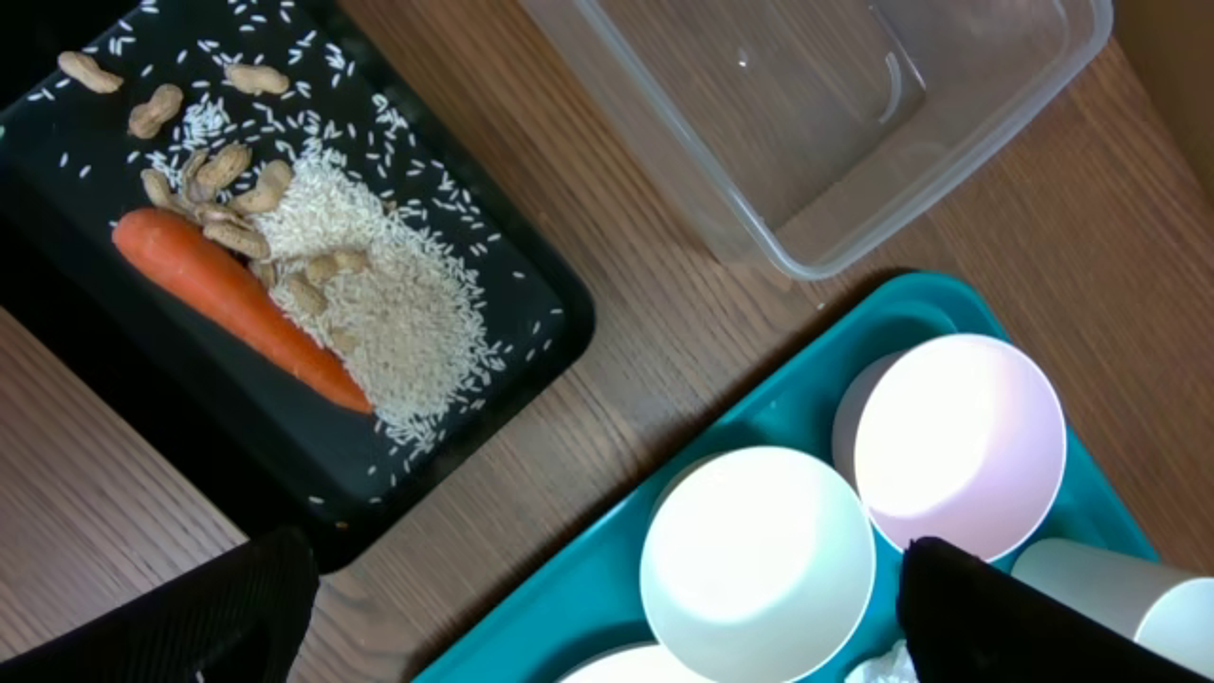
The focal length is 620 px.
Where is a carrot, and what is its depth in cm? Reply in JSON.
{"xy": [196, 272], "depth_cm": 27.3}
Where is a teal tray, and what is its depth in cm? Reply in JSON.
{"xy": [571, 615], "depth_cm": 33.2}
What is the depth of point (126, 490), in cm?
29.9
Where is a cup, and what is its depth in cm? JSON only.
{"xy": [761, 553], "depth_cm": 33.4}
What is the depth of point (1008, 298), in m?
0.366
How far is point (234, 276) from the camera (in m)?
0.282
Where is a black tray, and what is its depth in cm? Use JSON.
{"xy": [272, 448], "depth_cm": 30.5}
